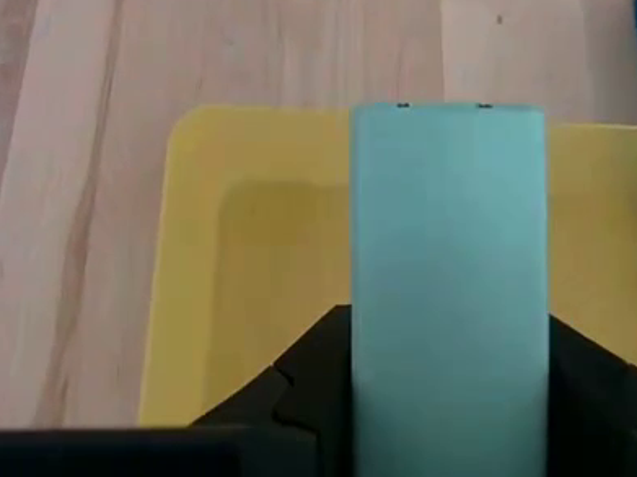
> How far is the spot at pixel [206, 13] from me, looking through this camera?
Approximately 12.4 inches.
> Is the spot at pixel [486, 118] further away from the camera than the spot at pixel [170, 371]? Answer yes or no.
No.
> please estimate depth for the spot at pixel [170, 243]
Approximately 8.6 inches.
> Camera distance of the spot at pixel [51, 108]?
It's 11.8 inches away.
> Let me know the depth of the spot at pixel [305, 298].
It's 10.7 inches away.
